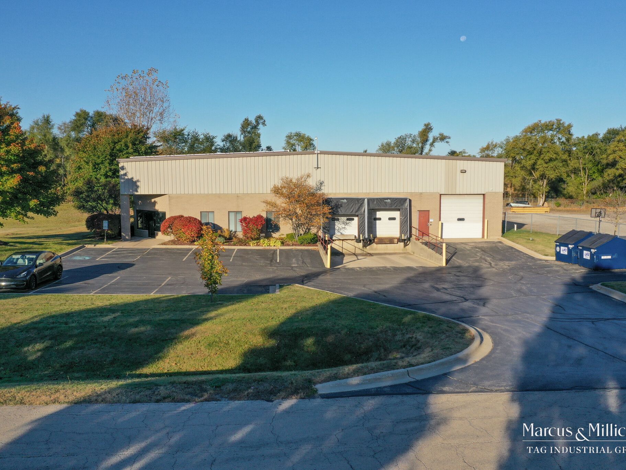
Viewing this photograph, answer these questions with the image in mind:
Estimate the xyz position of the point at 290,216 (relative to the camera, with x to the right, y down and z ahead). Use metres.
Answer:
(-1.55, -1.26, 30.30)

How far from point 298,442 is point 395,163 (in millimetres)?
28222

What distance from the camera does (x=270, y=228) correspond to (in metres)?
31.9

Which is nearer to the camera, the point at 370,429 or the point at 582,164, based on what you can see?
the point at 370,429

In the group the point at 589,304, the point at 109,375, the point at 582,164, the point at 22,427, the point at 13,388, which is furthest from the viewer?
the point at 582,164

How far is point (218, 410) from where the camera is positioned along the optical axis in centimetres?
720

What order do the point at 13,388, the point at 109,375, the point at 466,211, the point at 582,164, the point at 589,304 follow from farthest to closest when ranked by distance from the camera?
the point at 582,164, the point at 466,211, the point at 589,304, the point at 109,375, the point at 13,388

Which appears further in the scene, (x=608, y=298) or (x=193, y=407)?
(x=608, y=298)

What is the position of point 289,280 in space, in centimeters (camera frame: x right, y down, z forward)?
(-112, 215, 2095)

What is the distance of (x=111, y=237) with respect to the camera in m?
34.4

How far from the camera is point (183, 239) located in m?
30.1

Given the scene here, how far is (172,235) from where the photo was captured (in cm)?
3119

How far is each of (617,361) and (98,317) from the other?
13.5 m

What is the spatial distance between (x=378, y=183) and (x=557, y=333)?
21.3 metres

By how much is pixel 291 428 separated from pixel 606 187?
262 feet

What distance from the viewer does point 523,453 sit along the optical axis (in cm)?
603

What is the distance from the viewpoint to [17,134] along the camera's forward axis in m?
27.1

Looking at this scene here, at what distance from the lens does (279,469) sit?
18.3 ft

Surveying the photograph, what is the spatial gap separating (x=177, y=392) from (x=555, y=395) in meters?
6.76

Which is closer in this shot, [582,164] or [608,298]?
[608,298]

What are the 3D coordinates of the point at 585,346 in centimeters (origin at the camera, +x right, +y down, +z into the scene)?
(682, 279, 1106)

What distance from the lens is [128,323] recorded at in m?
12.5

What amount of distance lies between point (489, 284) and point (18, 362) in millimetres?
17392
